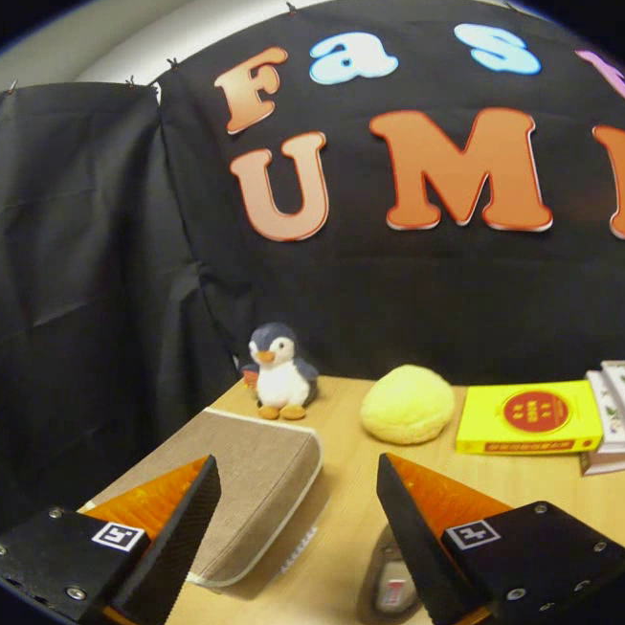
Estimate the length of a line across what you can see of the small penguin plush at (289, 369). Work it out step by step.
Physical span ≈ 12.1 cm
Edge pixels: (258, 375), (311, 366)
Span in the image = √((311 − 258)² + (375 − 366)²) = 54 px
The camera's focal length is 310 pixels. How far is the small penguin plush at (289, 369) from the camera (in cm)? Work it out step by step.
Distance = focal length × physical span / span in the image = 310 × 12.1 / 54 = 69.5 cm
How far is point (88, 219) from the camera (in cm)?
76.2
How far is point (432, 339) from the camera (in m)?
0.728
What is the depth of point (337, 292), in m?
0.829
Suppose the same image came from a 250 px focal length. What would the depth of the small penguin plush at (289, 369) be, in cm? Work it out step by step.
Distance = focal length × physical span / span in the image = 250 × 12.1 / 54 = 56.0 cm
